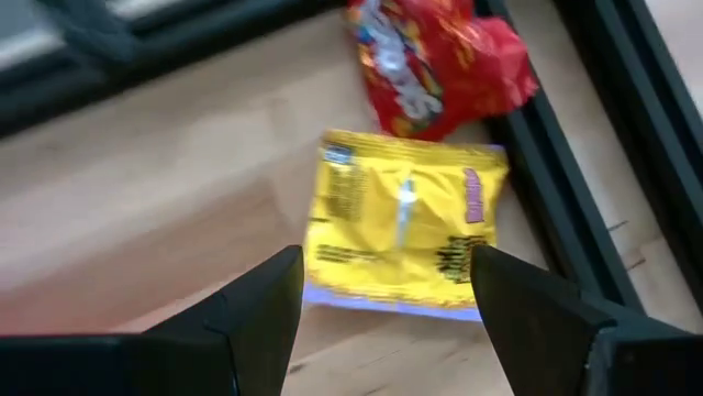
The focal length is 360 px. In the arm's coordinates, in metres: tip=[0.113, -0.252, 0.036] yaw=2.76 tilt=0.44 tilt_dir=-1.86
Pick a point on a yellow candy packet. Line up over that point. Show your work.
Yellow candy packet: at (403, 209)
Going straight down, the gripper lands at: (387, 250)
Offset right in the image ≈ 0.007 m
Offset up in the image ≈ 0.017 m
Image right, in the arm's axes = (cos(yaw), sin(yaw)) = (cos(2.76), sin(2.76)) = (-0.928, 0.372)
Image up, in the arm's axes = (-sin(yaw), cos(yaw)) = (-0.372, -0.928)
Move = offset right * image right + offset up * image up = 0.007 * (-0.928, 0.372) + 0.017 * (-0.372, -0.928) = (-0.013, -0.013) m
New position = tip + move = (0.113, -0.252) + (-0.013, -0.013) = (0.100, -0.265) m
Length of the move = sqrt((-0.013)^2 + (-0.013)^2) = 0.018 m
Already lined up (within 0.02 m)? 0.018 < 0.02, so yes
